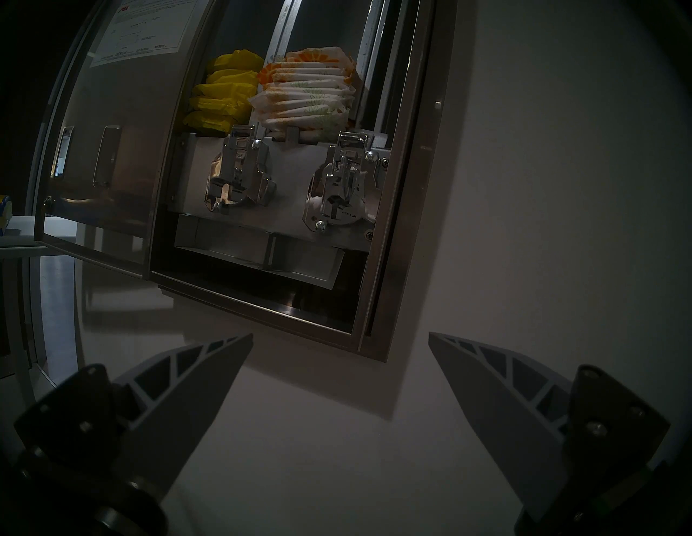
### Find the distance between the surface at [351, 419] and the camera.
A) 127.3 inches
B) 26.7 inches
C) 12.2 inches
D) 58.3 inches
C

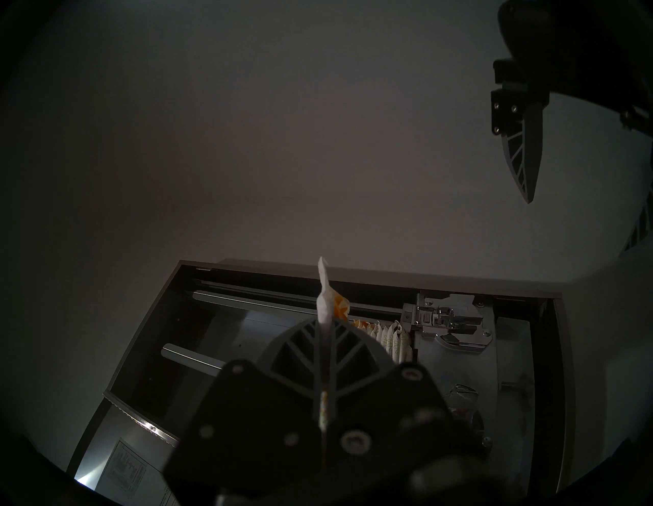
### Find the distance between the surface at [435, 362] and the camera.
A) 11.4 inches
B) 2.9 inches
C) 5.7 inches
A

